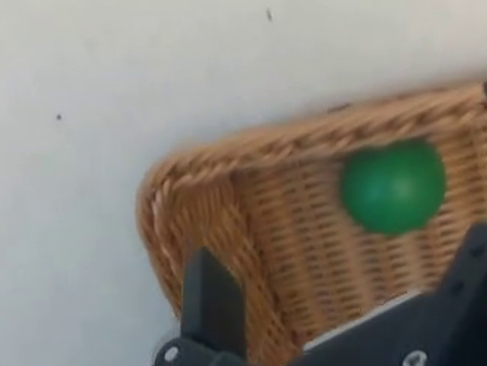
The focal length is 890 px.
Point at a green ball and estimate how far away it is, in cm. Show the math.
Position in the image: (394, 183)
Endpoints: (343, 201), (445, 177)
Span in pixels = sqrt((445 - 343)^2 + (201 - 177)^2) = 105 px
Real span ≈ 4.4 cm
Depth = focal length * real span / span in pixels = 890 * 4.4 / 105 = 37.3 cm
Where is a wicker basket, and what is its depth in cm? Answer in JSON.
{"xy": [250, 197], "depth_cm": 42.2}
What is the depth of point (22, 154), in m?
0.446
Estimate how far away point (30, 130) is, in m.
0.438
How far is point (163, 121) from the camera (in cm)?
42.4
